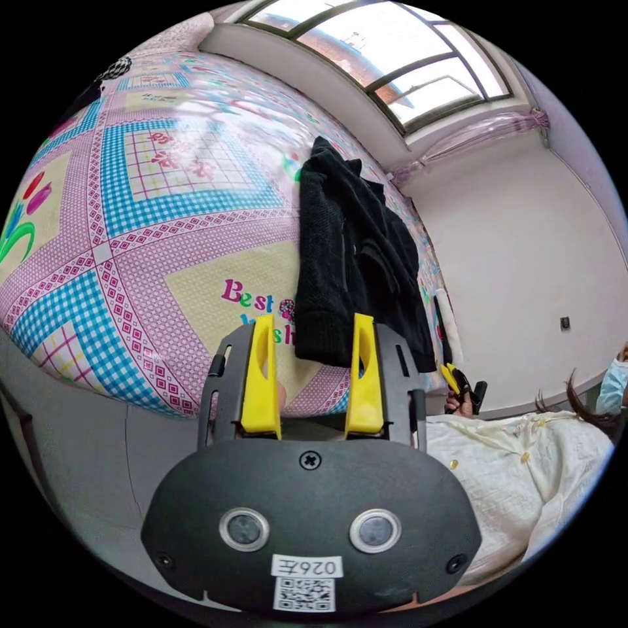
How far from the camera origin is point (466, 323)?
1.21 meters

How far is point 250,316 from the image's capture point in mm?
201

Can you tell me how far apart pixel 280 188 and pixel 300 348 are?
0.28m

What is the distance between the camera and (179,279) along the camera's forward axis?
0.15m

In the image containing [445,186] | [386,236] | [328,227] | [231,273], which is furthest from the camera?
[445,186]

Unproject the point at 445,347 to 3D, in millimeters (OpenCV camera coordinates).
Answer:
(629, 139, 771)

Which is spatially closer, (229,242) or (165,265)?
(165,265)

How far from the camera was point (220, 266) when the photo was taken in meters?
0.19

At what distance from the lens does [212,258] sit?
180mm

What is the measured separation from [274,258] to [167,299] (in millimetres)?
146

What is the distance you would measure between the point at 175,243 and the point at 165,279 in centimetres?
4.3

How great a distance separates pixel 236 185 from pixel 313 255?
16.2 cm

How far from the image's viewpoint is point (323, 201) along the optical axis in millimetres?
291

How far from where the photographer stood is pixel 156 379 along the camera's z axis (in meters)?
0.12

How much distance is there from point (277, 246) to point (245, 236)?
0.05 m

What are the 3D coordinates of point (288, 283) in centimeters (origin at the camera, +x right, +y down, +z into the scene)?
(-4.1, -4.9, 24.8)

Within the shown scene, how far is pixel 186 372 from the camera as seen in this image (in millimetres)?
141

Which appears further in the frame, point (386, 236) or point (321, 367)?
point (386, 236)

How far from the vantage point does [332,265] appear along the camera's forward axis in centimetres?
26.1

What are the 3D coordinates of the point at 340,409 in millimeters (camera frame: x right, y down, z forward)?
(35, 138, 261)

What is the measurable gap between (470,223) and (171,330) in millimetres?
2154

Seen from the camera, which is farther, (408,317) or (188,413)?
(408,317)

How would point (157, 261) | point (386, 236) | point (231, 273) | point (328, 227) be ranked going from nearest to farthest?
1. point (157, 261)
2. point (231, 273)
3. point (328, 227)
4. point (386, 236)
